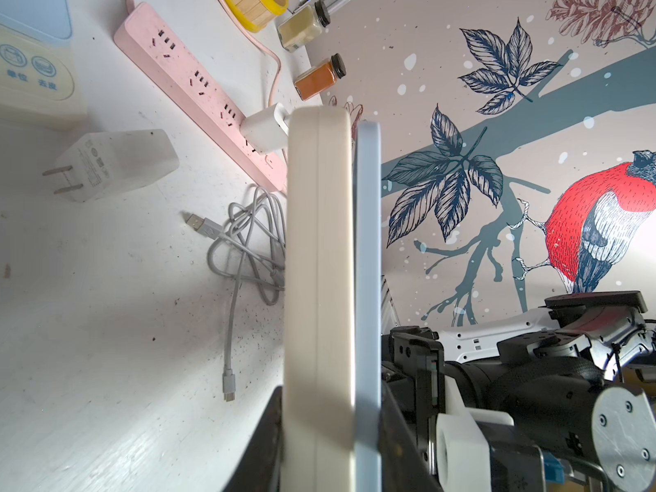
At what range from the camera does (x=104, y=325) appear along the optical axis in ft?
0.650

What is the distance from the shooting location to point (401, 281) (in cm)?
86.2

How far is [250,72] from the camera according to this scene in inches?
17.71

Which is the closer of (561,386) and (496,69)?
(561,386)

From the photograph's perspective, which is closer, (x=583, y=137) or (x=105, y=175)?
(x=105, y=175)

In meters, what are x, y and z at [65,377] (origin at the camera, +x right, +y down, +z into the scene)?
(-0.166, 0.078, 0.174)

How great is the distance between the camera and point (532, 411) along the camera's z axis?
209 millimetres

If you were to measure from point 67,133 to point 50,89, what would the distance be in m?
0.029

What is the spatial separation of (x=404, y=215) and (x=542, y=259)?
35.2 cm

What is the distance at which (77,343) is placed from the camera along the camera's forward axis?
0.182 meters

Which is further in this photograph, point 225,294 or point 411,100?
point 411,100

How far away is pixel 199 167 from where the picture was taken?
308mm

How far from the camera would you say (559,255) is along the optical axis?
693 millimetres

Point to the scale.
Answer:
(332, 255)

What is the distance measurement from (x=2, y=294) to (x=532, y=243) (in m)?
0.894

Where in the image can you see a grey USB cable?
[246,247]

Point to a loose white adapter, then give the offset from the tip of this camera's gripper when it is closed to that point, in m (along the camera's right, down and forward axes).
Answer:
(114, 165), offset (-0.138, -0.098, 0.080)

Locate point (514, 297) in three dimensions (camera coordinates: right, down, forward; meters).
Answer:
(0.500, 0.127, 0.754)

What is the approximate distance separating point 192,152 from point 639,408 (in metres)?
0.428

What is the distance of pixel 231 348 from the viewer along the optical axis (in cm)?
29.4
